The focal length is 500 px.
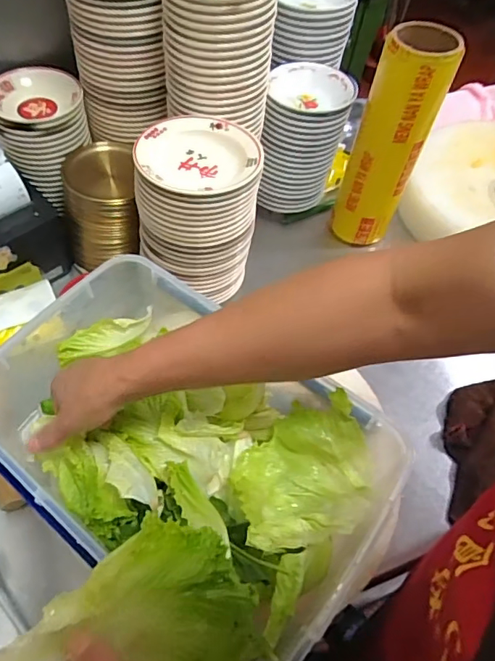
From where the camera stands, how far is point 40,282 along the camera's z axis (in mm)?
668

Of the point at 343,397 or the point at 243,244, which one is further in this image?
the point at 243,244

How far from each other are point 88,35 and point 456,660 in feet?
2.294

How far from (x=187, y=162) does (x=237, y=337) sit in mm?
300

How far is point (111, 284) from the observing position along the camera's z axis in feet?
2.246

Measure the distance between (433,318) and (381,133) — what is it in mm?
419

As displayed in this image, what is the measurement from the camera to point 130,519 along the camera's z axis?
45.3 centimetres

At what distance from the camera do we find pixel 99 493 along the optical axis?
0.434 meters

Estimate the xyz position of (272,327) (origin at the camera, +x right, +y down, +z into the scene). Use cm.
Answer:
(1.7, -0.2, 37.3)

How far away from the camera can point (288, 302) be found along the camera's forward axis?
372mm

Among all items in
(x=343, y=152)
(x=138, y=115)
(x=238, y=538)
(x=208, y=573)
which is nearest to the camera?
(x=208, y=573)

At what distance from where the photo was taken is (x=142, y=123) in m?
0.697

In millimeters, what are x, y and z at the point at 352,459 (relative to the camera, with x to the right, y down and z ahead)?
(94, 117, 474)

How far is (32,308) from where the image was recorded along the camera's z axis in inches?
25.10

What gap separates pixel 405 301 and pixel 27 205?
51.8 cm

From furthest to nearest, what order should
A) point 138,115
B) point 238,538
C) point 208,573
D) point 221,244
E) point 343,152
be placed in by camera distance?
point 343,152 > point 138,115 > point 221,244 > point 238,538 > point 208,573

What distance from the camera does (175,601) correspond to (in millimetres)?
318

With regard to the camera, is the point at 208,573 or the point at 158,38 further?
the point at 158,38

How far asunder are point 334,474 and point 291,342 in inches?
6.59

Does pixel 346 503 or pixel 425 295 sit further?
pixel 346 503

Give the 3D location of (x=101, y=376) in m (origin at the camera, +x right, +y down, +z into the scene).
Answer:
(-0.120, 0.038, 0.402)

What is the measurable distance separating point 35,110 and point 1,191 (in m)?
0.141

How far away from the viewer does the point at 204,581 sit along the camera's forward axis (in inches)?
12.84
